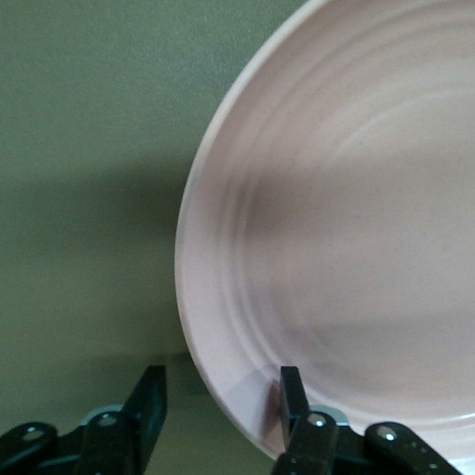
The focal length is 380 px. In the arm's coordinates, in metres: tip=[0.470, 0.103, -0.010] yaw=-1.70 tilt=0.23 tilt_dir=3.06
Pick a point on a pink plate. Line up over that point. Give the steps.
Pink plate: pixel (400, 218)
Spot straight below the gripper: (220, 386)
Offset right in the picture ≈ 0.069 m
Offset up in the picture ≈ 0.074 m
Picture right, in the arm's axes = (cos(yaw), sin(yaw)) = (cos(-1.70), sin(-1.70)) = (-0.129, -0.992)
Picture up, in the arm's axes = (-sin(yaw), cos(yaw)) = (0.992, -0.129)
Move = offset right * picture right + offset up * picture up = 0.069 * (-0.129, -0.992) + 0.074 * (0.992, -0.129) = (0.065, -0.078) m
Goal = tip + move = (0.470, 0.103) + (0.065, -0.078) = (0.535, 0.025) m
Length of the move = sqrt(0.065^2 + (-0.078)^2) = 0.102 m
Lined up before moving (within 0.02 m)? 0.102 >= 0.02, so no
